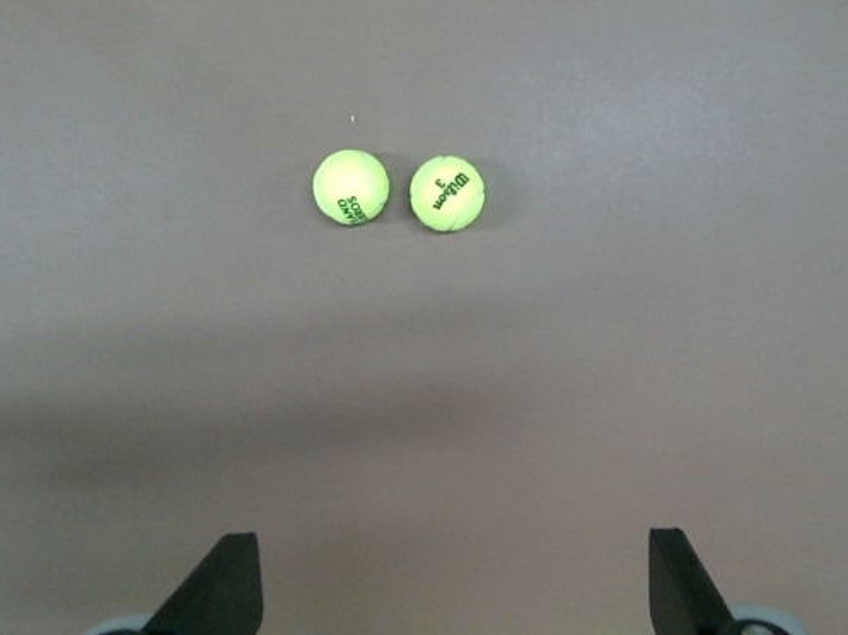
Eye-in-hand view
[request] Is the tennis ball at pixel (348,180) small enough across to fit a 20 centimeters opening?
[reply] Yes
